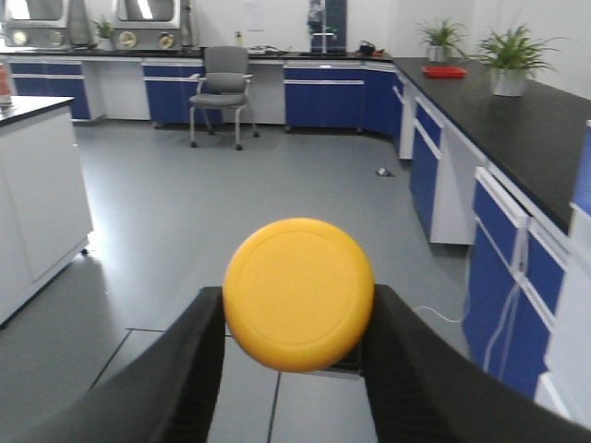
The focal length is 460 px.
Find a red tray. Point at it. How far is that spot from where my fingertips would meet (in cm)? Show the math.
Where the fingertips would meet: at (295, 320), depth ≈ 12.0 cm
Red tray: at (431, 71), depth ≈ 307.4 cm
Ahead = object depth − fingertip depth = 307.4 − 12.0 = 295.4 cm
Right of the fingertips ≈ 91.6 cm
Down from the fingertips ≈ -93.4 cm
Total distance = √(ahead² + right² + down²) = √(295.4² + 91.6² + (-93.4)²) = 323.1 cm
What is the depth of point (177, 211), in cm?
285.6
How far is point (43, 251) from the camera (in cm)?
201.1
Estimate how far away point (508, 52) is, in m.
2.189
